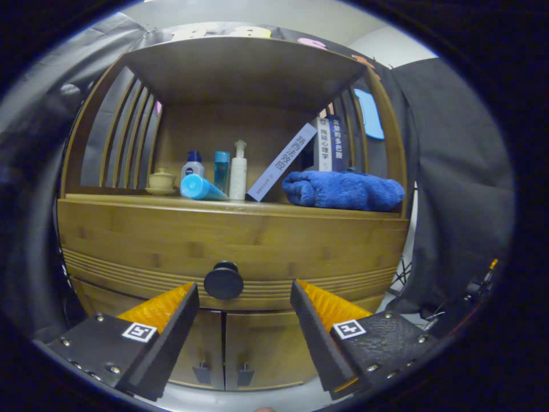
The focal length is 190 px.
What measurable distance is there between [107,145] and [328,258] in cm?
45.3

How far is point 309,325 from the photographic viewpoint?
0.300ft

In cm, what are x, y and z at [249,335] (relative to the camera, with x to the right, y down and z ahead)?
(-2.4, 18.6, 18.0)

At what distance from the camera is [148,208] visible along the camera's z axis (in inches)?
6.58

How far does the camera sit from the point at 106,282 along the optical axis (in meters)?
0.151

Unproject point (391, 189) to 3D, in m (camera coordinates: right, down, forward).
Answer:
(0.175, -0.029, 0.238)

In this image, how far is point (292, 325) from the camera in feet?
0.629

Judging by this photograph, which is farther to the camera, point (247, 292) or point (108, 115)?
point (108, 115)

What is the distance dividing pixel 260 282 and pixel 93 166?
67.2 cm

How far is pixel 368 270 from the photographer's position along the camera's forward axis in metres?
0.224

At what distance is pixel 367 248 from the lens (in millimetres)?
221

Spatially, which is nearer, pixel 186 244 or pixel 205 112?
pixel 186 244

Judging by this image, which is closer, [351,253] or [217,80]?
[351,253]

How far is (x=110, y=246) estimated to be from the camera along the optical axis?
0.513 feet

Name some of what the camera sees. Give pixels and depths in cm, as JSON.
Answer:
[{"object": "dark blue cap", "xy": [194, 157], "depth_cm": 44.0}, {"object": "saucer", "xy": [161, 191], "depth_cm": 41.3}, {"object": "wooden cabinet", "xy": [230, 241], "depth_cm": 18.6}, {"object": "white pump bottle", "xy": [238, 172], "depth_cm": 49.3}, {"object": "folded blue towel", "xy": [341, 190], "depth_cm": 23.6}, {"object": "leaning book", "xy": [281, 162], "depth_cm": 40.5}]

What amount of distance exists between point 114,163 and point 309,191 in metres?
0.414

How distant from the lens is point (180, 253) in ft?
0.578

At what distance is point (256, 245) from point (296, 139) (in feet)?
1.054
